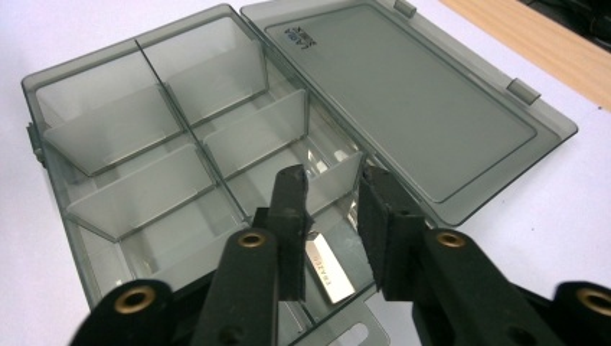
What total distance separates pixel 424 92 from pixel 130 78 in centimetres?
19.9

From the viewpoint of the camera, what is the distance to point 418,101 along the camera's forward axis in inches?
8.45

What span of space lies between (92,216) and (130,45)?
111mm

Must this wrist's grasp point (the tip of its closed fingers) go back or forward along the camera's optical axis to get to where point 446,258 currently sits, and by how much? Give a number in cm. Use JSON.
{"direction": "back", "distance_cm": 5.1}

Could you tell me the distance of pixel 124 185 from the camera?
14.1cm

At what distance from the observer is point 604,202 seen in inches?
7.07

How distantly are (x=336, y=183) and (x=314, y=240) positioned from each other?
0.033 metres

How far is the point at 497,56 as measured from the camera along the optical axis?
24.3cm

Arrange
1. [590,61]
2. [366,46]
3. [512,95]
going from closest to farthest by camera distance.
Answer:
[512,95] < [366,46] < [590,61]

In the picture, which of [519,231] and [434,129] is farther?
[434,129]

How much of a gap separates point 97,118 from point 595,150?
295 mm

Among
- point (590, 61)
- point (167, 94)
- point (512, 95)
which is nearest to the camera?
point (167, 94)

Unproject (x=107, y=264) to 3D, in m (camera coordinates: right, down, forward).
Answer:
(-0.094, 0.044, 0.148)

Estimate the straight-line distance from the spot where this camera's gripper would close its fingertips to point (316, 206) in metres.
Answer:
0.058

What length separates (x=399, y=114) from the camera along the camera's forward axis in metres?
0.208

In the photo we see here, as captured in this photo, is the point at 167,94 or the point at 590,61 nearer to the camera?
the point at 167,94

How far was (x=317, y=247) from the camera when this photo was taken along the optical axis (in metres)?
0.165

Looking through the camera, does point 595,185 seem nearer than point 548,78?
Yes

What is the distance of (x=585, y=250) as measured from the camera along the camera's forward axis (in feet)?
0.544

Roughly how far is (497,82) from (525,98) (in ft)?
0.068

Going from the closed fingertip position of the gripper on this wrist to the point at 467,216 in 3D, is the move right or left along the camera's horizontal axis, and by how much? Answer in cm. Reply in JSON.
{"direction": "right", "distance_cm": 7.7}

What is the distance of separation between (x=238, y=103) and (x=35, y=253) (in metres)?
0.143

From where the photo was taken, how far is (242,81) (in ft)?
0.665

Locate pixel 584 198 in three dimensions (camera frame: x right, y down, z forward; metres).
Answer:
(0.163, 0.015, 0.181)

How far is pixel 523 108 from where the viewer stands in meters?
0.210

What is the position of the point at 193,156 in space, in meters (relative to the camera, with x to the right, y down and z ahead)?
(-0.054, -0.008, 0.153)

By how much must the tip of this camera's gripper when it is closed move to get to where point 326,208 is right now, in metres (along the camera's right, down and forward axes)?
(0.003, 0.014, 0.066)
